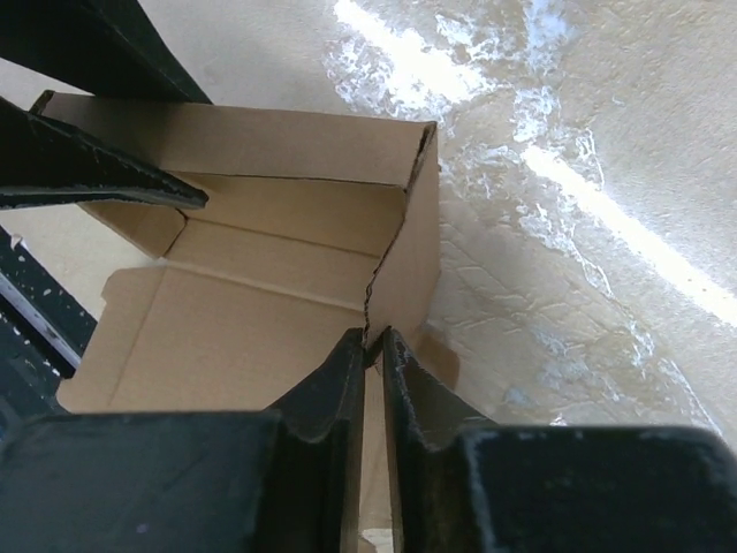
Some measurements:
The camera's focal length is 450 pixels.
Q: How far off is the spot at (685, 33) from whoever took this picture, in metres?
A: 0.155 metres
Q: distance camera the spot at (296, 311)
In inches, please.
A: 7.9 inches
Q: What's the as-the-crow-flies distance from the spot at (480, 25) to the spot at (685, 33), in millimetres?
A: 71 millimetres
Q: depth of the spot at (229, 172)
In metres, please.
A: 0.123 metres
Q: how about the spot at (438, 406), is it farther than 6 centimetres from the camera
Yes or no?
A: Yes
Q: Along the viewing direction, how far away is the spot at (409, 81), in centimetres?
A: 18.3 centimetres
